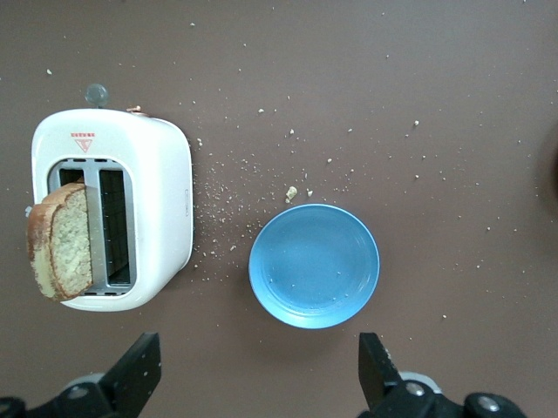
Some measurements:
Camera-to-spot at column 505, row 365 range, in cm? 57.3 cm
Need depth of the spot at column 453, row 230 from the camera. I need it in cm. 53.1 cm
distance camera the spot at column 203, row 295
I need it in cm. 54.3 cm
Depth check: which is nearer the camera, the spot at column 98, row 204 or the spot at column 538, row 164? the spot at column 98, row 204
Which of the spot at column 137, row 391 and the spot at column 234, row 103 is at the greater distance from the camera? the spot at column 234, row 103
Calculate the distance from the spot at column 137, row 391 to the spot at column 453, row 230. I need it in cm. 52.1 cm
